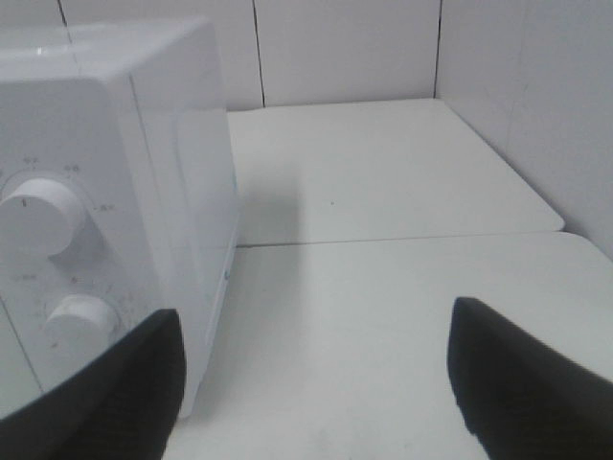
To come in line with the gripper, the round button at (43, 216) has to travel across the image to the right.
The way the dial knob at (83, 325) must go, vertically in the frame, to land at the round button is up.
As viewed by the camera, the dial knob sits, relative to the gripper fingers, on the left.
